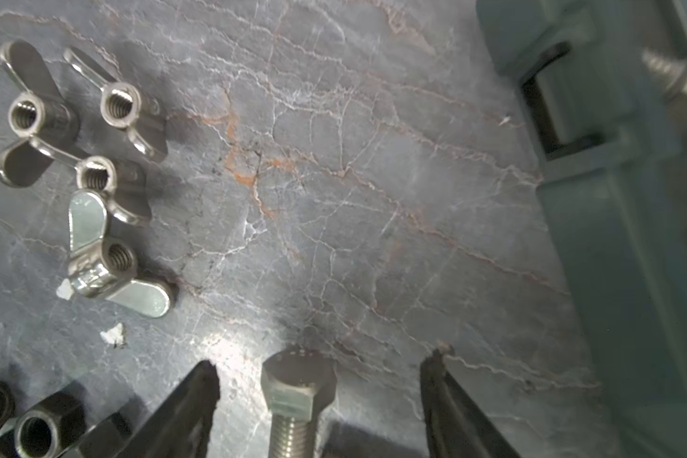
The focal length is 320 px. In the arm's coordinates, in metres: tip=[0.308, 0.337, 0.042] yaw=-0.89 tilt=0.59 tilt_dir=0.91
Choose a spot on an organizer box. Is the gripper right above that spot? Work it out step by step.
Organizer box: pixel (634, 245)
Spot straight below the gripper: (314, 376)
Error right in the picture ≈ 0.082 m
Error up in the picture ≈ 0.039 m
Picture right, in the arm's axes = (cos(yaw), sin(yaw)) = (cos(-0.89), sin(-0.89)) = (0.629, -0.777)
Picture up, in the arm's axes = (-sin(yaw), cos(yaw)) = (0.777, 0.629)
Move = error right × picture right + error up × picture up = 0.082 × (0.629, -0.777) + 0.039 × (0.777, 0.629) = (0.082, -0.039) m
Target = tip + move = (0.308, 0.337) + (0.082, -0.039) = (0.390, 0.298) m
Distance to move = √(0.082² + (-0.039)²) = 0.091 m
Lined up (within 0.02 m)? 0.091 ≥ 0.02, so no
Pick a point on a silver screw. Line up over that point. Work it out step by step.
Silver screw: pixel (299, 396)
Spot straight below the gripper: (314, 376)
Error right in the picture ≈ -0.005 m
Error up in the picture ≈ -0.004 m
Picture right, in the arm's axes = (cos(yaw), sin(yaw)) = (cos(-0.89), sin(-0.89)) = (0.629, -0.777)
Picture up, in the arm's axes = (-sin(yaw), cos(yaw)) = (0.777, 0.629)
Move = error right × picture right + error up × picture up = -0.005 × (0.629, -0.777) + (-0.004) × (0.777, 0.629) = (-0.006, 0.001) m
Target = tip + move = (0.308, 0.337) + (-0.006, 0.001) = (0.302, 0.338) m
Distance to move = √((-0.006)² + 0.001²) = 0.006 m
Lined up before moving (within 0.02 m)? 0.006 < 0.02, so yes
